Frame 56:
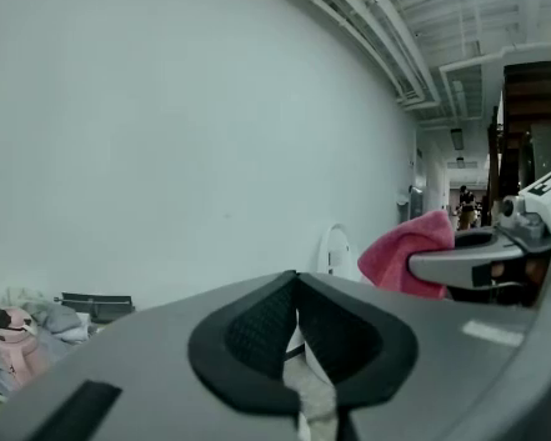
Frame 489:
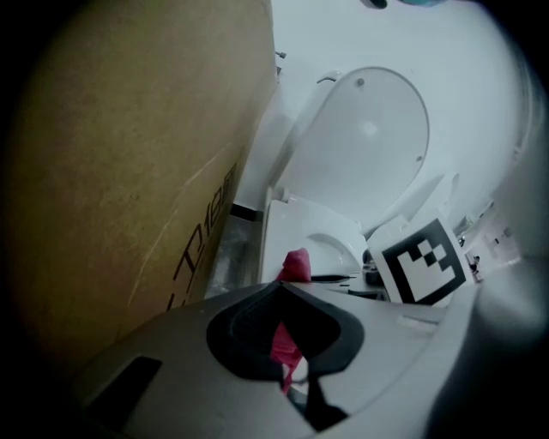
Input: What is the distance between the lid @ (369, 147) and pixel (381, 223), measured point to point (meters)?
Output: 0.790 metres.
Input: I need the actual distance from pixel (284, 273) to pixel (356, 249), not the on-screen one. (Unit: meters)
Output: 0.295 metres.
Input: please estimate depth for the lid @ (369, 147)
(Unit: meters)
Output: 0.237 metres.
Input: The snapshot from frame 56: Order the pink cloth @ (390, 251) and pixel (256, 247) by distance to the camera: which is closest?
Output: The pink cloth @ (390, 251).
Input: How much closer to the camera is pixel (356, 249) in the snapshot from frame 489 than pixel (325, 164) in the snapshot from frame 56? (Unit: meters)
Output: 0.840 metres.
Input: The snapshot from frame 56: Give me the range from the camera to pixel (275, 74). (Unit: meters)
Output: 0.854 metres.
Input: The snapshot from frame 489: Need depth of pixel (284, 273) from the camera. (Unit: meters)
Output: 0.162 metres.
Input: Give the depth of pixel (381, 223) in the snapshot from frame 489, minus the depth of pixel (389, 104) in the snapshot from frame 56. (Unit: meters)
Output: -0.953 metres.
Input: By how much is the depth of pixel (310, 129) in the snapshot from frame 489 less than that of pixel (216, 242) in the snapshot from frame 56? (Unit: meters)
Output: 0.640 metres.
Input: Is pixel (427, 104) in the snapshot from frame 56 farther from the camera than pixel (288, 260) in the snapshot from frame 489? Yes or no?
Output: Yes.
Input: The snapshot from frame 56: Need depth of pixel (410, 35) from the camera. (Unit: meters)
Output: 0.833 metres.
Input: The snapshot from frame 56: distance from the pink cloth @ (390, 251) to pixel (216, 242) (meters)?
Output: 0.788 metres.
